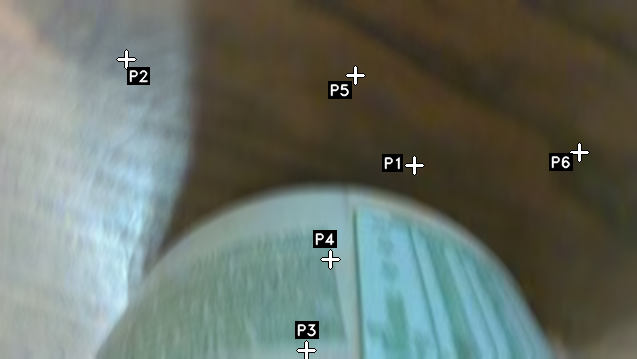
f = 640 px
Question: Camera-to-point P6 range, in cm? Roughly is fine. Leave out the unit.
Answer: 9

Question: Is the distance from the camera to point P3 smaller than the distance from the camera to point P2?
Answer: Yes

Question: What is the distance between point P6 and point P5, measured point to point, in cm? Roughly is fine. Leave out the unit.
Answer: 3

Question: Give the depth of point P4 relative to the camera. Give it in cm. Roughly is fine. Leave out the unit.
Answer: 8

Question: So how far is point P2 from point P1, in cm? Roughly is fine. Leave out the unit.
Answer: 5

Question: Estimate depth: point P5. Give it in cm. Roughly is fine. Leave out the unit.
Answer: 9

